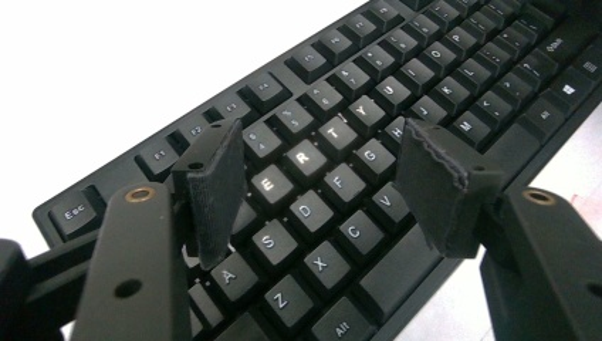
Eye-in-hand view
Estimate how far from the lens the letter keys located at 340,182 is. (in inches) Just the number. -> 5.0
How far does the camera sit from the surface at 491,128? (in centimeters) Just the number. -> 14.7
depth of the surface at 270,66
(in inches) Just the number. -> 6.2
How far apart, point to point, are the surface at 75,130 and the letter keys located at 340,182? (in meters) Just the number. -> 0.137
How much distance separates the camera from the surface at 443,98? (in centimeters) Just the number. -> 15.0
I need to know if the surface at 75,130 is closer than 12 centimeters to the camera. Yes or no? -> No.
